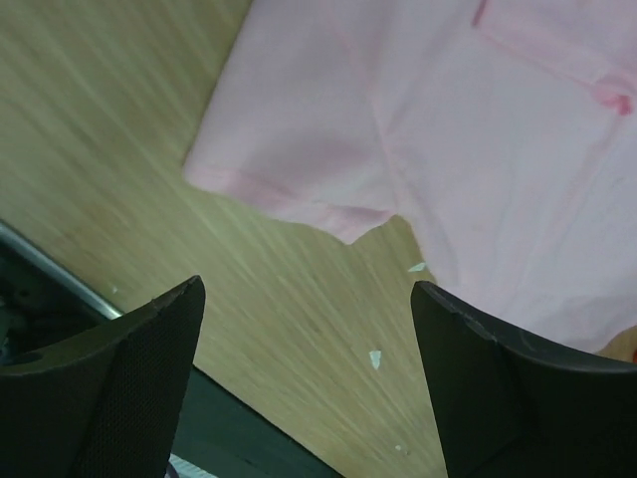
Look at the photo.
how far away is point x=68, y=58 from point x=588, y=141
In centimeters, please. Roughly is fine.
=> 36 centimeters.
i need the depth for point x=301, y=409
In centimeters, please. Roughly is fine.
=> 44 centimeters.
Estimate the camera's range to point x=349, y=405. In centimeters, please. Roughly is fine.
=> 46 centimeters.
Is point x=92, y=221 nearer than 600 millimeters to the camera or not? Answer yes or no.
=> Yes.
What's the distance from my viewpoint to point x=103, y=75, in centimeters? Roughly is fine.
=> 21 centimeters.
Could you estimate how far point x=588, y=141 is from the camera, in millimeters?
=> 304 millimeters.
